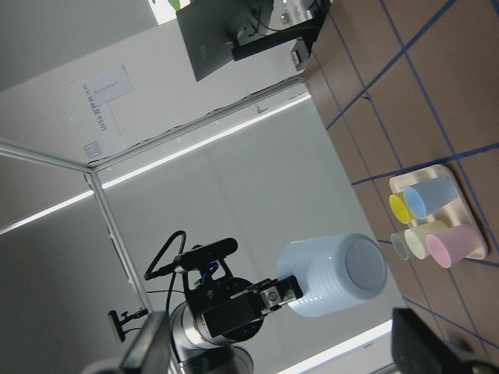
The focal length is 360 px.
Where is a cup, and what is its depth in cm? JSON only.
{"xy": [426, 196], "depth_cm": 74.5}
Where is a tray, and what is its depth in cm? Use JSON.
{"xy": [456, 213], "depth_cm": 79.4}
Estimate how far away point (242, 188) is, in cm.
252.5
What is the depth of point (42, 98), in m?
2.594
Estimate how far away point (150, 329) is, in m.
0.129
